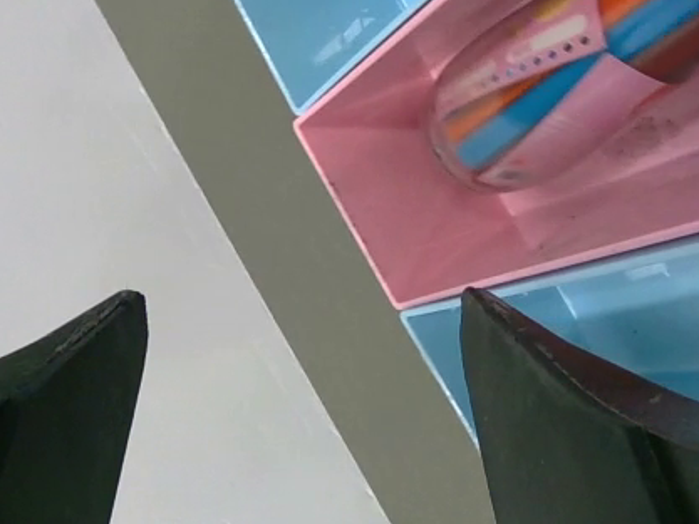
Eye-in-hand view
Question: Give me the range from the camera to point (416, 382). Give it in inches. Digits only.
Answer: 14.7

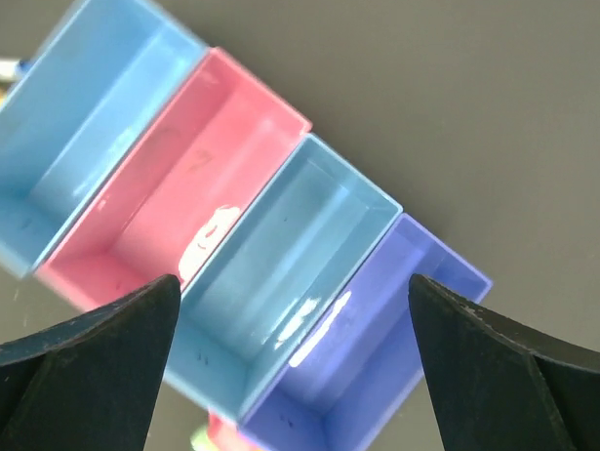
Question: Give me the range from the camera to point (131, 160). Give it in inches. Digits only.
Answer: 8.9

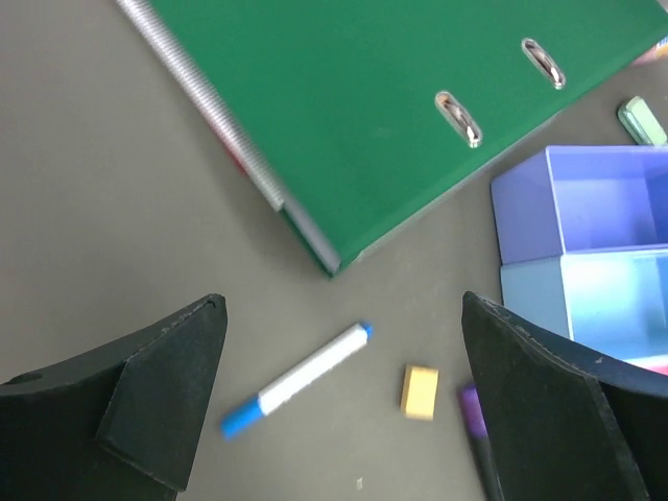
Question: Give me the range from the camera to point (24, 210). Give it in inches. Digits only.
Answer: 10.3

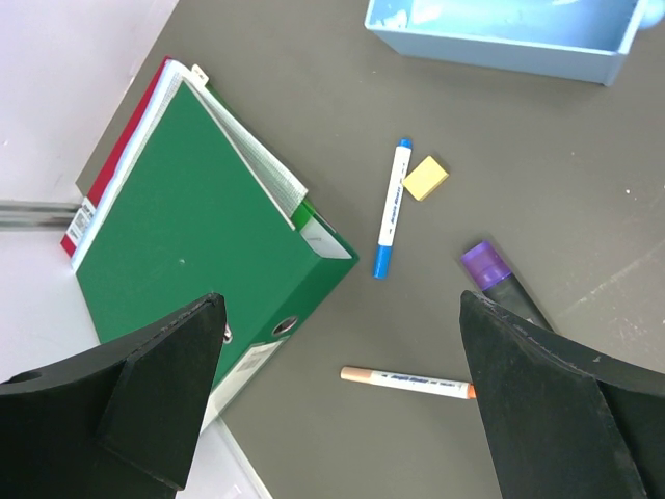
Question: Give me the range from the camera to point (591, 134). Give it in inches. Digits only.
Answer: 11.5

